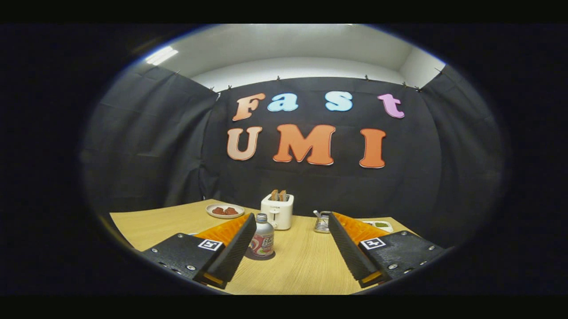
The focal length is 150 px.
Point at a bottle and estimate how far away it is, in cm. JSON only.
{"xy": [263, 238], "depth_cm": 32.5}
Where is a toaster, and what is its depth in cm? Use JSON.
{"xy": [277, 208], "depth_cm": 54.8}
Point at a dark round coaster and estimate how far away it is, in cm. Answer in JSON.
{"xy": [249, 255], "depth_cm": 34.7}
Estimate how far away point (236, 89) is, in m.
1.033
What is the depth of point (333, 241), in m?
0.489
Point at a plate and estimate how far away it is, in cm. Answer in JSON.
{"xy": [211, 206], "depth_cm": 74.9}
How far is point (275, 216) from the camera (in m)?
0.551
